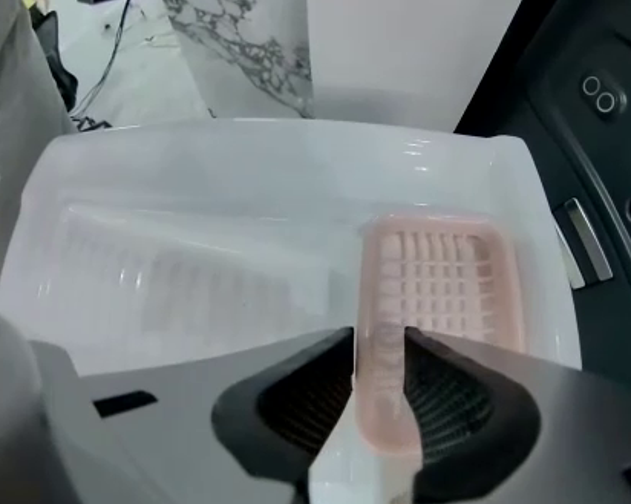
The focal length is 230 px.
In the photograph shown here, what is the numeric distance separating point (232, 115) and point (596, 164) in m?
0.905

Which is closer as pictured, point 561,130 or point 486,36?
point 561,130

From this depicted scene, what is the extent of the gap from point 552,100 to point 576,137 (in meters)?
0.055

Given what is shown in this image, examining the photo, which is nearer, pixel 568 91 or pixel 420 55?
pixel 568 91

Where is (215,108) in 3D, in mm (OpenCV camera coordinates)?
(-357, -452, 683)

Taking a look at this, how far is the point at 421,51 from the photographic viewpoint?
206mm

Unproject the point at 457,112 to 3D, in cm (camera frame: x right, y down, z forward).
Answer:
(22.2, -22.7, 28.4)

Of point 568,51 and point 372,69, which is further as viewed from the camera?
point 372,69

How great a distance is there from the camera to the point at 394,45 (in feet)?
0.678

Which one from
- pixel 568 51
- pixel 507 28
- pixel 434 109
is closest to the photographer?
pixel 568 51

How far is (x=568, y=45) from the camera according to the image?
8.2 cm

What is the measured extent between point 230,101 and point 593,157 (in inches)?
33.97

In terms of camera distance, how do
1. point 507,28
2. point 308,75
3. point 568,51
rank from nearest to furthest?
1. point 568,51
2. point 507,28
3. point 308,75

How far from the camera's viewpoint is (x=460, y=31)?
6.49 inches

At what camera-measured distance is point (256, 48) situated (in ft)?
1.526

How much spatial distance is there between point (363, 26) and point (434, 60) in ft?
0.350

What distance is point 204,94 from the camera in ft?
2.072

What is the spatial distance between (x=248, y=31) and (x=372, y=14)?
424 millimetres

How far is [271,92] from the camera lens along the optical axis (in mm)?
596

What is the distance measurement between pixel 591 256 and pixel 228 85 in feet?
2.860

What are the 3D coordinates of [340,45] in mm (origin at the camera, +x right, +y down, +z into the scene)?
(15, -253, 219)

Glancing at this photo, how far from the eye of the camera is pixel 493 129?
0.241 metres

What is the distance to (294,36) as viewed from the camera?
420 mm
